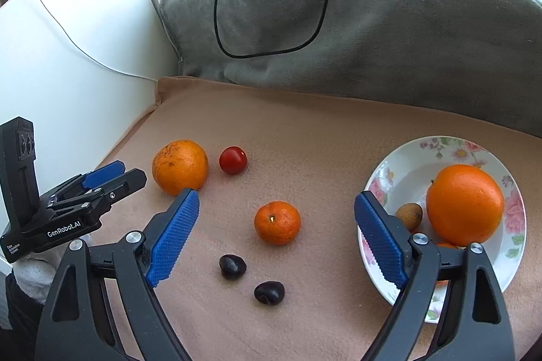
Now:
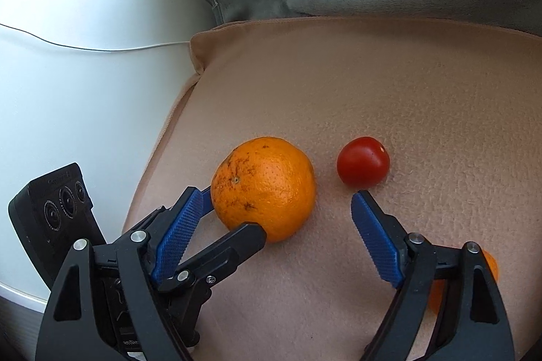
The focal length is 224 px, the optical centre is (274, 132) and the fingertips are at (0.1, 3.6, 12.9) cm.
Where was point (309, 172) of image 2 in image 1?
[204, 158]
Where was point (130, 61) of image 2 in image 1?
[116, 80]
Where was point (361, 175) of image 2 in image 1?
[230, 165]
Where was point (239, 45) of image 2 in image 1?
[188, 92]
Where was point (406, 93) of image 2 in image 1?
[268, 132]
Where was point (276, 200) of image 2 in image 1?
[185, 163]
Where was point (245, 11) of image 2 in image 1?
[198, 70]
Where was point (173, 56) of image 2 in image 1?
[144, 87]
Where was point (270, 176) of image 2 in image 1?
[184, 152]
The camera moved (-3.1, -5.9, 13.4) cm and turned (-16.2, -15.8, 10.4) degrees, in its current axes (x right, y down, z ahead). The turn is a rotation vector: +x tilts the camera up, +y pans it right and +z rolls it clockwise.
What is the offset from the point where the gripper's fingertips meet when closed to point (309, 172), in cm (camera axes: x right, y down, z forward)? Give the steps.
Same point in image 1: (204, 158)
Lens distortion: small
With the camera's turn undone = (204, 158) rotated by (16.2, 15.8, -10.4) degrees = (268, 101)
Shift in y = 101 - 172 = -71 px
Pixels from centre = 101 - 132 = -31 px
Depth = (focal length · move down - pixels from centre · move ahead) / shift = (224 · (-5.9) - (-31) · 13.4) / (-71) = (-1321.6 - (-415.4)) / (-71) = -906.2 / (-71) = 12.8 cm
Right of the camera = (x - centre x) · depth / focal length = (309 - 274) · 12.8 / 224 = 2.0 cm
Down from the camera = (y - centre y) · depth / focal length = (172 - 132) · 12.8 / 224 = 2.3 cm
From the fingertips = (right, down, depth) - fingertips = (2.0, 2.3, 12.8) - (0.1, 3.6, 12.9) = (1.9, -1.3, -0.1) cm
Between the fingers? maybe
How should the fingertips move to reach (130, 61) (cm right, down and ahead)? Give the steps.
Same point in image 1: (116, 80)
Lens distortion: too large to triangulate
Depth ≈ 23.9 cm
Right of the camera ≈ -19.1 cm
Down from the camera ≈ -9.4 cm
From the fingertips = (right, down, depth) - fingertips = (-19.1, -9.4, 23.9) - (0.1, 3.6, 12.9) = (-19.2, -13.0, 11.0) cm
Between the fingers? no
